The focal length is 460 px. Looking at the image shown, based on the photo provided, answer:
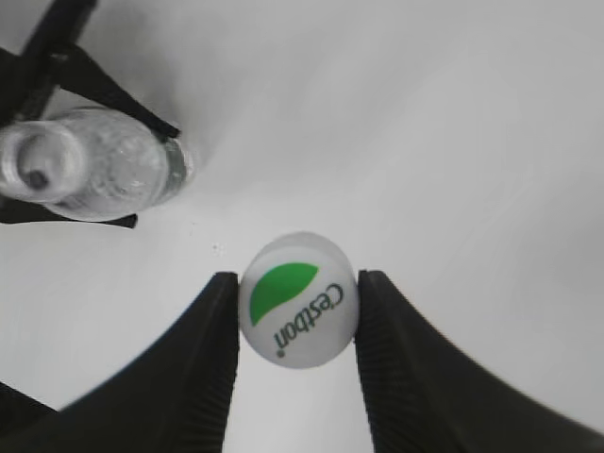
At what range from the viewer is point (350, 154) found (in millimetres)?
340

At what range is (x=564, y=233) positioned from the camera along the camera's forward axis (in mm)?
352

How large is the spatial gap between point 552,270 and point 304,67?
24.0 centimetres

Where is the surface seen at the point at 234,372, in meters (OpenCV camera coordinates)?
(-0.017, 0.039, 0.111)

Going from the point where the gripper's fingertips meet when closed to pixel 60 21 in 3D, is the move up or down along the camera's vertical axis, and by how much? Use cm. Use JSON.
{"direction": "up", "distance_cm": 12.2}

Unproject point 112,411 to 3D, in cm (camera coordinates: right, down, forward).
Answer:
(-2.7, 2.8, 6.5)

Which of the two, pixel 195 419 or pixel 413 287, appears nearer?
pixel 195 419

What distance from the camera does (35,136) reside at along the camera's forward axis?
16.2cm

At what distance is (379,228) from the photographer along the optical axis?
1.136 ft

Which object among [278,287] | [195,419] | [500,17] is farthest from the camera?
[500,17]

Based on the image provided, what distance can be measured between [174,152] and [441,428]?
9.89 inches

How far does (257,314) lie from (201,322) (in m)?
0.019

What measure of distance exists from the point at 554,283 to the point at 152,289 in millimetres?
303

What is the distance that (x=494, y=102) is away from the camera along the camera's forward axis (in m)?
0.340

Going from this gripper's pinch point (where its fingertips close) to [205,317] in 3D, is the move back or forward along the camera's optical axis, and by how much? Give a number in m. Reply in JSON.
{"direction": "back", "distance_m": 0.028}

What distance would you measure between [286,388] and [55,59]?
0.269 meters

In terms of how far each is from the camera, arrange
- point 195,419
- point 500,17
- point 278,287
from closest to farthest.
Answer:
point 195,419 → point 278,287 → point 500,17

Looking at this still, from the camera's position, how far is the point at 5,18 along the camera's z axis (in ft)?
1.053

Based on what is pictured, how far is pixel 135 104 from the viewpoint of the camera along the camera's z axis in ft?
0.866

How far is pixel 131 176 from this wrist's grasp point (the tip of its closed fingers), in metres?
0.142

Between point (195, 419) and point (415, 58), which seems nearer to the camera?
point (195, 419)

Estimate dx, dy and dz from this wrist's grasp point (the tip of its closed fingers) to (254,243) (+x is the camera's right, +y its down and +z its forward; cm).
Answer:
(-3.6, 0.0, 22.3)

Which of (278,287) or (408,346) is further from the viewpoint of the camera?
(278,287)

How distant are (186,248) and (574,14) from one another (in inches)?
12.97

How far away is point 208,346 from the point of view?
86 millimetres

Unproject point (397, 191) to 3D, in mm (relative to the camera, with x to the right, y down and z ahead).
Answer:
(69, -14, 344)

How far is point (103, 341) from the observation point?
34.8 centimetres
